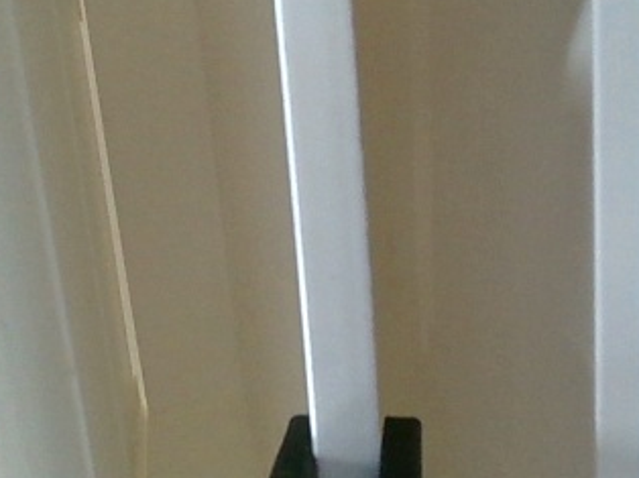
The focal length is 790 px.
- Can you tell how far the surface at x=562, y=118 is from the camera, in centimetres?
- about 16.7 cm
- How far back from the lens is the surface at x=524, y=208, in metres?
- about 0.238 m
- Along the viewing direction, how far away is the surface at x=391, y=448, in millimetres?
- about 148 mm
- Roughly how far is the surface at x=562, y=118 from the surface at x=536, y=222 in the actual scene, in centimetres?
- about 7.0 cm
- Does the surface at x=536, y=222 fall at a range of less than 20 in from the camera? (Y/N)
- Y
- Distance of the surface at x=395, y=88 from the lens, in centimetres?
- about 30.1 cm
